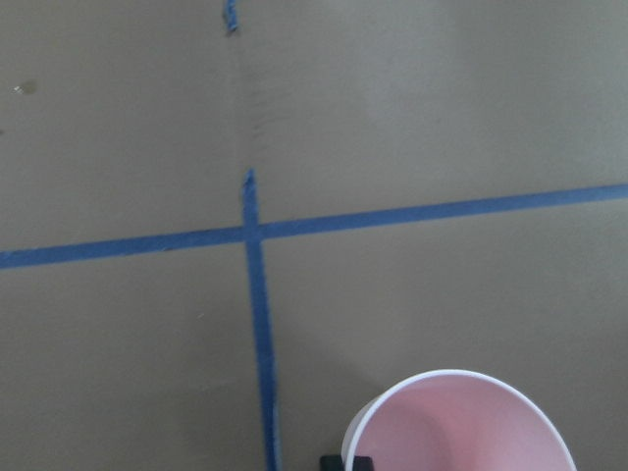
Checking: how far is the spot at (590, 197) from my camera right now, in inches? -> 11.8 inches.
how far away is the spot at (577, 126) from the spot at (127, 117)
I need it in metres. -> 0.302 metres.
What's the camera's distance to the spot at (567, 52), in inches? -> 13.4 inches.
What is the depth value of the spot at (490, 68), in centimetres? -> 32.7 centimetres.
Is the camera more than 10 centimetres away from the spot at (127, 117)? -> Yes.
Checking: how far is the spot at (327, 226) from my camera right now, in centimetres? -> 27.3 centimetres.
